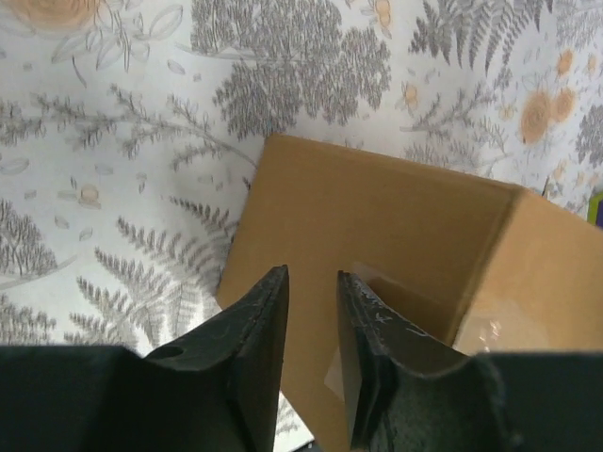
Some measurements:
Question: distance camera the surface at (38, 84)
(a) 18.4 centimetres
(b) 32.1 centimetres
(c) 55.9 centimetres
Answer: (a)

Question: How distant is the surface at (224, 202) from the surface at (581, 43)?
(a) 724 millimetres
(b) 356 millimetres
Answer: (b)

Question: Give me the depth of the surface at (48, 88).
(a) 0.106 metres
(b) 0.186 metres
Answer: (b)

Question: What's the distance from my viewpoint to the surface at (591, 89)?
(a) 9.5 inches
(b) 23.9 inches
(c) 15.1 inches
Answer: (c)

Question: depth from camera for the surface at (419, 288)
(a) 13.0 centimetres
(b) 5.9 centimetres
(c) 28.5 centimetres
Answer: (a)

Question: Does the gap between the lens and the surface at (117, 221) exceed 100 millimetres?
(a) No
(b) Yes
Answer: (b)

